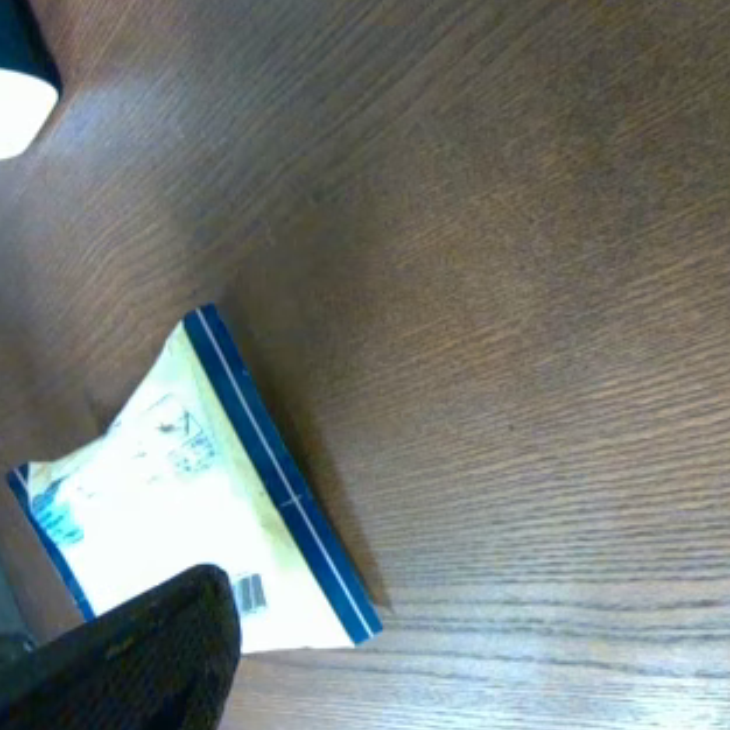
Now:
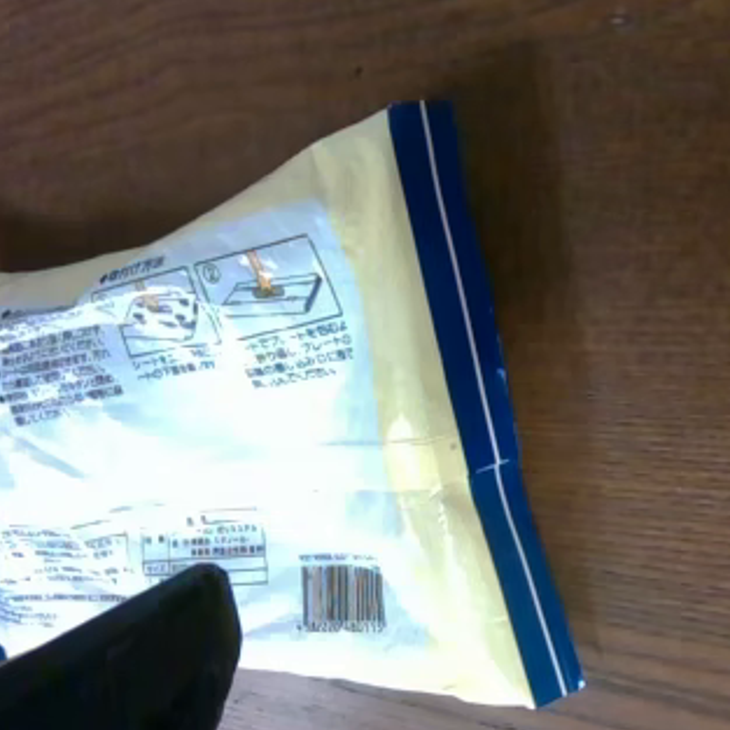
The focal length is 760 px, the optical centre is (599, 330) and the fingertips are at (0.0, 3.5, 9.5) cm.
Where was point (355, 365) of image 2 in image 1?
[214, 458]
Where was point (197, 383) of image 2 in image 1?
[159, 486]
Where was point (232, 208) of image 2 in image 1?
[141, 388]
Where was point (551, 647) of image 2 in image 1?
[356, 607]
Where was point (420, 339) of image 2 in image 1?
[231, 436]
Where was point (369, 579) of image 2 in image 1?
[256, 581]
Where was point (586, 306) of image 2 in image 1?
[313, 395]
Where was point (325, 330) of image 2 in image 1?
[199, 442]
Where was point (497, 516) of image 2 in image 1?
[304, 531]
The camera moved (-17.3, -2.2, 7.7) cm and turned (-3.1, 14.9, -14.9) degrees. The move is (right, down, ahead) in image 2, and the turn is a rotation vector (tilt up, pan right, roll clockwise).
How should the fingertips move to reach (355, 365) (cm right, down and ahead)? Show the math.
Match in image 1: (214, 458)
Lens distortion: small
Without the rotation = (214, 458) rotated by (3.1, -14.9, 14.9) degrees = (-95, 286)
Parallax in x = -95 - 355 = -450 px
Pixels from centre = -95 - 599 = -694 px
Depth = (focal length × move right - pixels from centre × move ahead) / parallax = (760 × (-17.3) - (-694) × 7.7) / (-450) = (-13148 - (-5343.8)) / (-450) = -7804.2 / (-450) = 17.3 cm
Right of the camera = (x - centre x) × depth / focal length = (355 - 599) × 17.3 / 760 = -5.6 cm
Down from the camera = (y - centre y) × depth / focal length = (365 - 330) × 17.3 / 760 = 0.8 cm
From the fingertips = (right, down, depth) - fingertips = (-5.6, 0.8, 17.3) - (0.0, 3.5, 9.5) = (-5.6, -2.7, 7.8) cm
If I closed now, would that point be between the fingertips? no
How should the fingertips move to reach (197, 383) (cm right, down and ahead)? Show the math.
Match in image 1: (159, 486)
Lens distortion: small
Without the rotation = (159, 486) rotated by (3.1, -14.9, 14.9) degrees = (-182, 301)
Parallax in x = -182 - 197 = -379 px
Pixels from centre = -182 - 599 = -781 px
Depth = (focal length × move right - pixels from centre × move ahead) / parallax = (760 × (-17.3) - (-781) × 7.7) / (-379) = (-13148 - (-6013.7)) / (-379) = -7134.3 / (-379) = 18.8 cm
Right of the camera = (x - centre x) × depth / focal length = (197 - 599) × 18.8 / 760 = -9.9 cm
Down from the camera = (y - centre y) × depth / focal length = (383 - 330) × 18.8 / 760 = 1.3 cm
From the fingertips = (right, down, depth) - fingertips = (-9.9, 1.3, 18.8) - (0.0, 3.5, 9.5) = (-9.9, -2.2, 9.3) cm
If I closed now, would that point be between the fingertips? no
